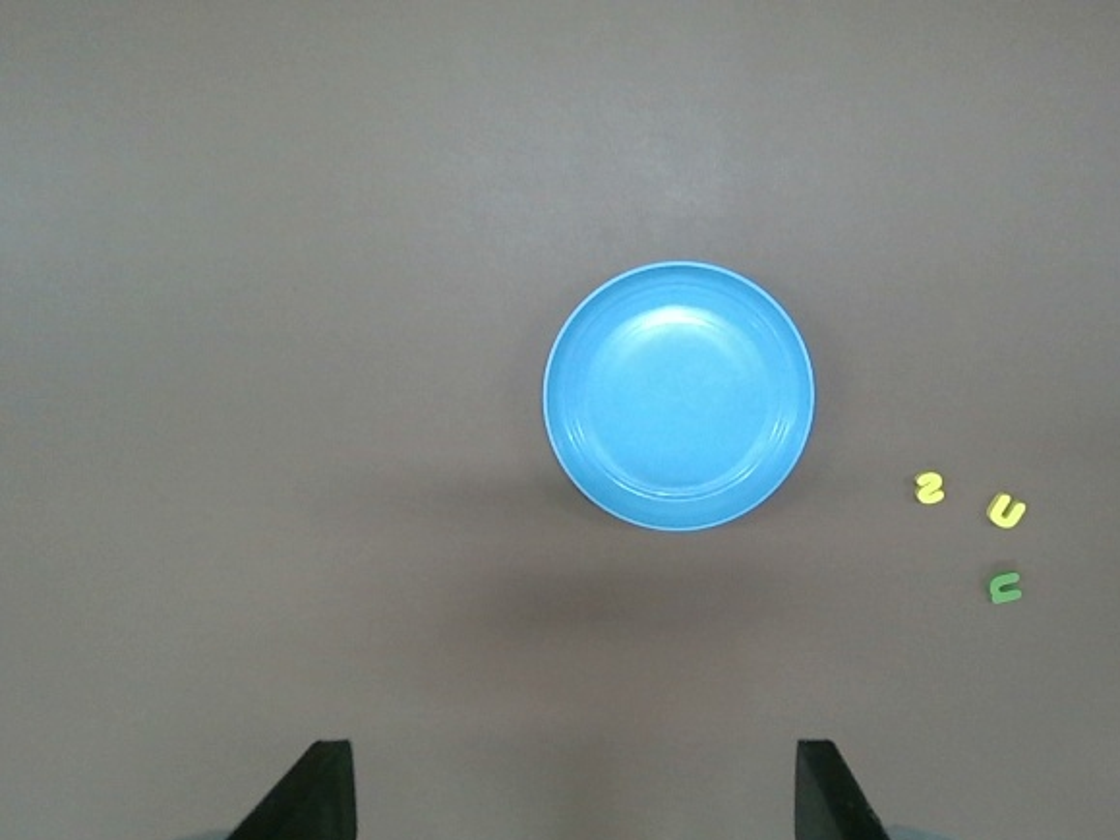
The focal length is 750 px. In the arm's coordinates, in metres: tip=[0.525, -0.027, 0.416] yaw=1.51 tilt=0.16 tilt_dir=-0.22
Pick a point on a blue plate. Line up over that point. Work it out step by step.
Blue plate: at (677, 401)
Where the gripper would land: (625, 421)
Error right in the picture ≈ 0.040 m
Error up in the picture ≈ 0.014 m
Picture right, in the arm's axes = (cos(yaw), sin(yaw)) = (cos(1.51), sin(1.51)) = (0.061, 0.998)
Picture up, in the arm's axes = (-sin(yaw), cos(yaw)) = (-0.998, 0.061)
Move = error right * picture right + error up * picture up = 0.040 * (0.061, 0.998) + 0.014 * (-0.998, 0.061) = (-0.012, 0.041) m
New position = tip + move = (0.525, -0.027) + (-0.012, 0.041) = (0.513, 0.014) m
Distance to move = sqrt((-0.012)^2 + 0.041^2) = 0.043 m
Already lined up (within 0.02 m)? 0.043 >= 0.02, so no
